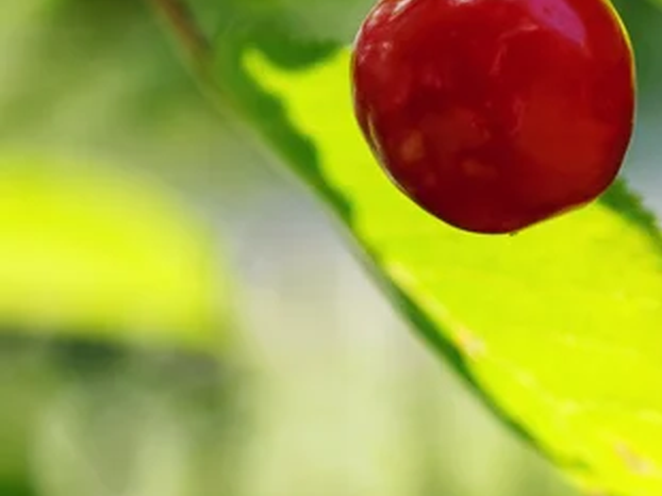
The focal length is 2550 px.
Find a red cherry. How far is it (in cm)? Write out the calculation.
Pixel: (497, 90)
Edge pixels: (354, 90), (633, 90)
Span in the image = 633 - 354 = 279 px
Physical span ≈ 1.8 cm
Distance = focal length · physical span / span in the image = 2550 · 1.8 / 279 = 16.5 cm
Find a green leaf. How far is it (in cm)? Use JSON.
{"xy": [531, 305], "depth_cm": 19.4}
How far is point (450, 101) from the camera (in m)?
0.164
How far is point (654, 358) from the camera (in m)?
0.193
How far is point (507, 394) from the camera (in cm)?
19.6
